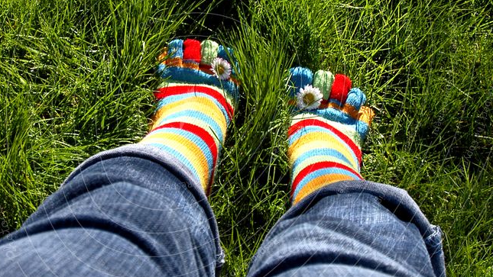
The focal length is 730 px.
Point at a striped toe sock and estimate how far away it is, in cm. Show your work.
Location: (193, 107)
Opposite edges: (198, 41), (205, 192)
Size in the image = sqrt((205 - 198)^2 + (192 - 41)^2) = 151 px
True size: about 17.0 cm
Depth = focal length * true size / size in the image = 730 * 17.0 / 151 = 82.2 cm
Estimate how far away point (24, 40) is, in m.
0.789
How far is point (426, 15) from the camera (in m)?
0.820
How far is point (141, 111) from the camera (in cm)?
79.2
